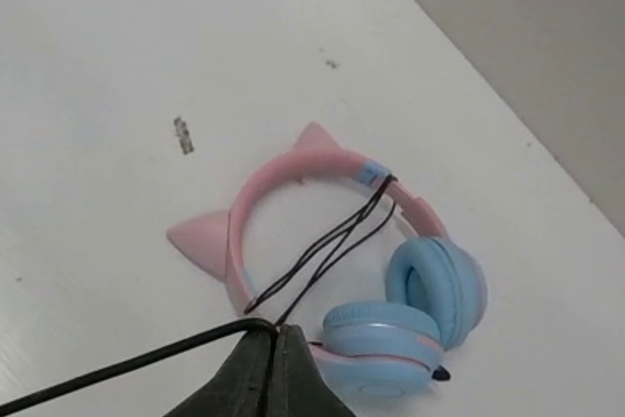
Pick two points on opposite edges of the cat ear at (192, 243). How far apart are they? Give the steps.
True size ~ 4.1 cm
Edge pixels: (171, 242), (227, 245)
Apparent size = sqrt((227 - 171)**2 + (245 - 242)**2) = 56 px
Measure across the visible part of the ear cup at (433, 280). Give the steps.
True size ~ 8.2 cm
Edge pixels: (397, 249), (479, 320)
Apparent size = sqrt((479 - 397)**2 + (320 - 249)**2) = 108 px
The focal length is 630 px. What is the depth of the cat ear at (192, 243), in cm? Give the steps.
Depth = focal length * true size / apparent size = 630 * 4.1 / 56 = 46.1 cm
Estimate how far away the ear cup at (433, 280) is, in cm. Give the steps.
Depth = focal length * true size / apparent size = 630 * 8.2 / 108 = 47.8 cm
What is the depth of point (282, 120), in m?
0.528
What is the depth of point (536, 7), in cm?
57.1
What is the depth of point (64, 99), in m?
0.453
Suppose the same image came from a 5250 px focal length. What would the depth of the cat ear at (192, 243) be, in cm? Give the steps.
Depth = focal length * true size / apparent size = 5250 * 4.1 / 56 = 384.4 cm
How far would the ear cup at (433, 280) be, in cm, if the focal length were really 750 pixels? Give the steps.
Depth = focal length * true size / apparent size = 750 * 8.2 / 108 = 56.9 cm
